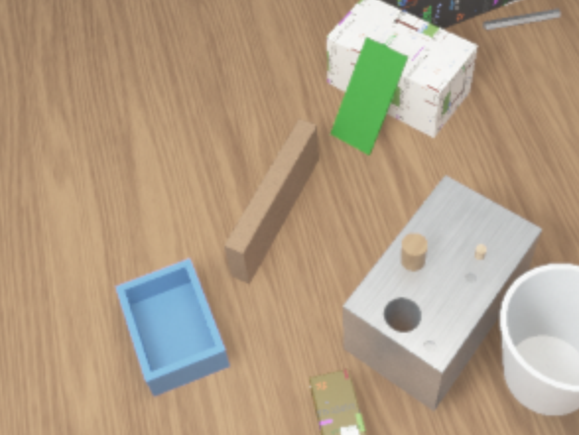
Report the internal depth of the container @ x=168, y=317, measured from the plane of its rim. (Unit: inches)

1.0 inches

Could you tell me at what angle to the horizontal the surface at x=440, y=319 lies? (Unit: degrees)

0 degrees

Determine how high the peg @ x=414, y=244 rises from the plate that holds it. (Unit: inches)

0.9 inches

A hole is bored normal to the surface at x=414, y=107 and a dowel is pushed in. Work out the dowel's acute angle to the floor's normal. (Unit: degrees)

90 degrees

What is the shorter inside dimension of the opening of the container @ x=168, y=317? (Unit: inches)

1.9 inches

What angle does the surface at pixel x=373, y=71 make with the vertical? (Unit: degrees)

36 degrees

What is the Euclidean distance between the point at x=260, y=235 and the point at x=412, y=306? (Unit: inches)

5.2 inches

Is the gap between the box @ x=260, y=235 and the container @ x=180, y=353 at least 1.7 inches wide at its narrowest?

no

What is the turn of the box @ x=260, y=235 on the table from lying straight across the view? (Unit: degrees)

64 degrees

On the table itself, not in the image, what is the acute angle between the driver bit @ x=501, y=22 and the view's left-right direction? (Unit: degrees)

9 degrees

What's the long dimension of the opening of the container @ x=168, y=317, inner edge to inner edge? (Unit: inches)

2.7 inches

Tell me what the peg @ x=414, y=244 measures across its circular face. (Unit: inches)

0.7 inches

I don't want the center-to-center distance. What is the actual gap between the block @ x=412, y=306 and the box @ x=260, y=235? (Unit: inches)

3.5 inches

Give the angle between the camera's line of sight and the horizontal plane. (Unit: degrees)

60 degrees

